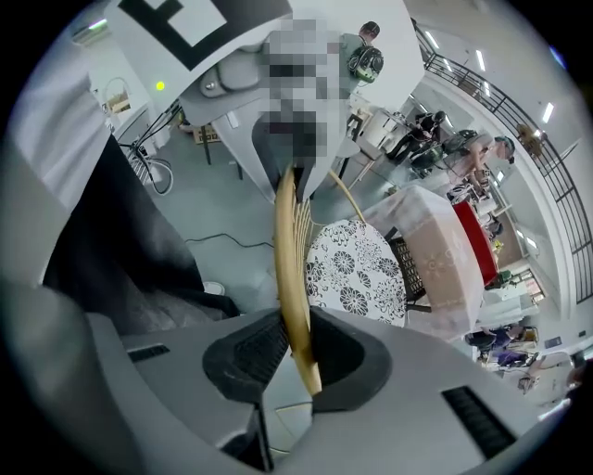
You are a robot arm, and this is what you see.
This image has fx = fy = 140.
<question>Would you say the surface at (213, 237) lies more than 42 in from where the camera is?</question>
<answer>no</answer>
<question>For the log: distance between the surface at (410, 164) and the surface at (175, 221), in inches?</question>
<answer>179.0</answer>
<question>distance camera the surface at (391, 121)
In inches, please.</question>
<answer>71.3</answer>
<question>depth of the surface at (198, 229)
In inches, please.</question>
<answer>29.7</answer>
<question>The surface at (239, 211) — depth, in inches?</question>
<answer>34.7</answer>
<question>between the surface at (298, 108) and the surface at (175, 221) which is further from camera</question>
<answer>surface at (175, 221)</answer>
